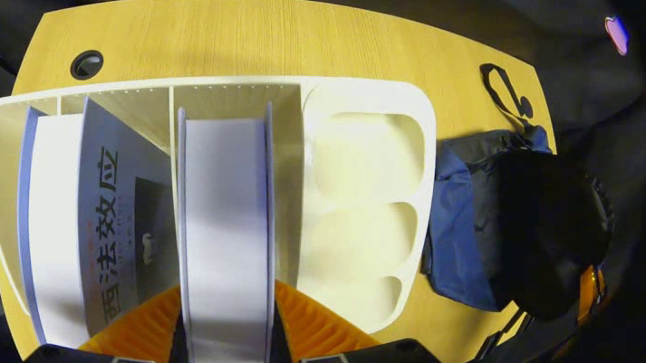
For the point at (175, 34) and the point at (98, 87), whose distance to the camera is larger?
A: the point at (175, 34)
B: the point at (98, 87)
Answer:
A: the point at (175, 34)
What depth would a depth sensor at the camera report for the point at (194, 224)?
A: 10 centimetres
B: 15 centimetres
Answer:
A: 10 centimetres
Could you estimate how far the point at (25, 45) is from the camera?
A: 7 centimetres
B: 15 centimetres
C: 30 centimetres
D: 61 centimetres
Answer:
C: 30 centimetres
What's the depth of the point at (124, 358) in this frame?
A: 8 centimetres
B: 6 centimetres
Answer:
B: 6 centimetres
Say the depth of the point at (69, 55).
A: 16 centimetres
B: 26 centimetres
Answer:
B: 26 centimetres
